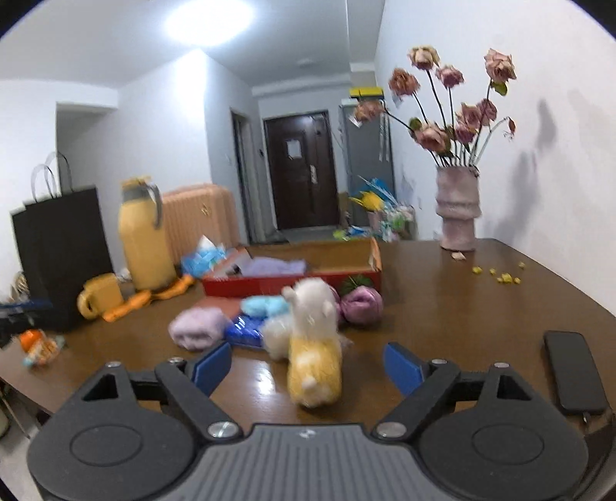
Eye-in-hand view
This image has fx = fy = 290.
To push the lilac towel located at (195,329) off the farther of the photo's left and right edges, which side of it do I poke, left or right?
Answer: left
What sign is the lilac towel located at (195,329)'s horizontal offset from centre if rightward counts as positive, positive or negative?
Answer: negative
